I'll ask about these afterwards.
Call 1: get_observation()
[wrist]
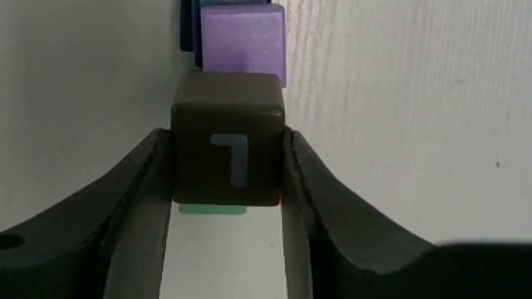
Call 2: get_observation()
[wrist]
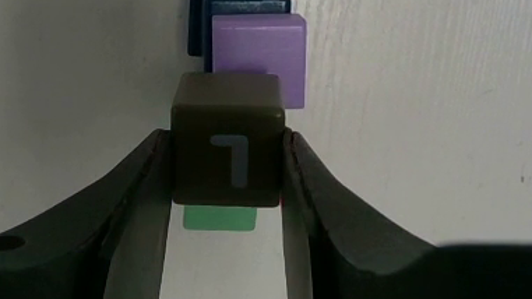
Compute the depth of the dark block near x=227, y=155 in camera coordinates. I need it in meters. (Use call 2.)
0.143 meters.

